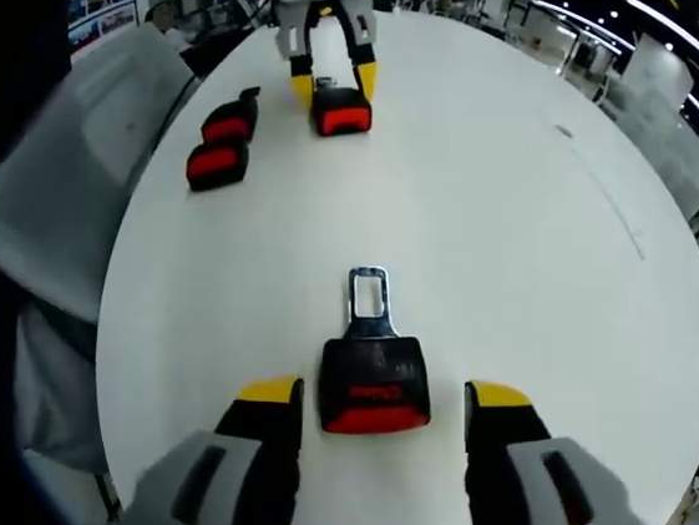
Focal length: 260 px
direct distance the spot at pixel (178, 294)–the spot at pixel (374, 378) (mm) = 137
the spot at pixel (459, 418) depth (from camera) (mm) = 118
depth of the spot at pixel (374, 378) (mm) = 105
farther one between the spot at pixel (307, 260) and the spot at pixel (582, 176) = spot at pixel (582, 176)
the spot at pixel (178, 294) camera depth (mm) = 150
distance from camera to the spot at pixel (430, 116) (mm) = 259
